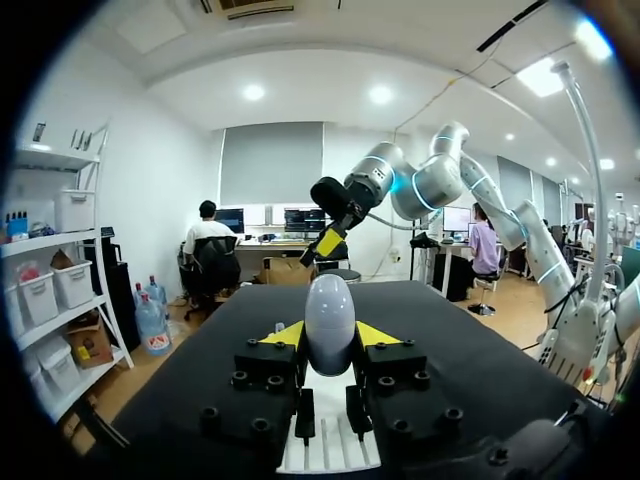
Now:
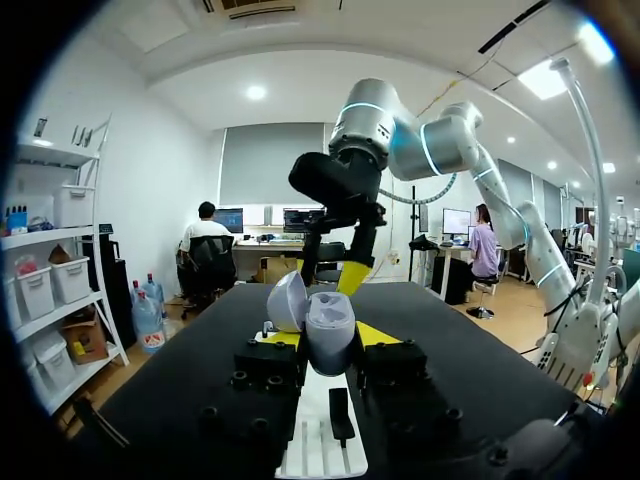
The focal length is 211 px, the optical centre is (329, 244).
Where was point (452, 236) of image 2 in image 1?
[452, 233]
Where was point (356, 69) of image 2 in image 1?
[354, 69]
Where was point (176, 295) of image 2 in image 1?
[178, 296]
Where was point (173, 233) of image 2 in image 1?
[174, 234]
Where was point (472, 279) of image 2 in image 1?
[473, 276]
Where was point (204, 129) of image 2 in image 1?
[203, 130]
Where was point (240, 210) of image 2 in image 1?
[241, 210]
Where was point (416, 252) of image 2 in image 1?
[417, 250]
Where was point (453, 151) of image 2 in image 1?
moved
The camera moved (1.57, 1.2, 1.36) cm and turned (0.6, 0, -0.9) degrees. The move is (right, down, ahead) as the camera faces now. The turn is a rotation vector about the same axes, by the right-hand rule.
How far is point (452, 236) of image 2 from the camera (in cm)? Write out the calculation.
In image 1: (452, 233)
Lens distortion: too large to triangulate
Depth ≈ 259.3 cm
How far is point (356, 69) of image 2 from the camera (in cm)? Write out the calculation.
In image 1: (354, 69)
Lens distortion: too large to triangulate
Depth ≈ 152.6 cm
